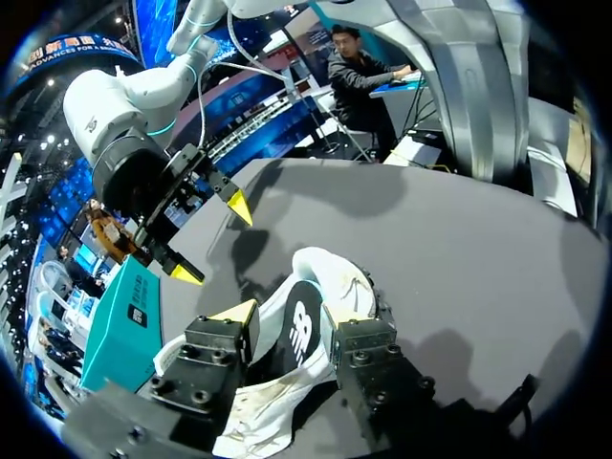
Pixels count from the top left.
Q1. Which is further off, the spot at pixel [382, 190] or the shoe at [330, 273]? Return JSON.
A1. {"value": "spot at pixel [382, 190]"}

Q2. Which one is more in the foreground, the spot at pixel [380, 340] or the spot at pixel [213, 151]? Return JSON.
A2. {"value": "spot at pixel [380, 340]"}

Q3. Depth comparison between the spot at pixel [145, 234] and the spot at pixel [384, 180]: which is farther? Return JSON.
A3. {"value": "spot at pixel [384, 180]"}

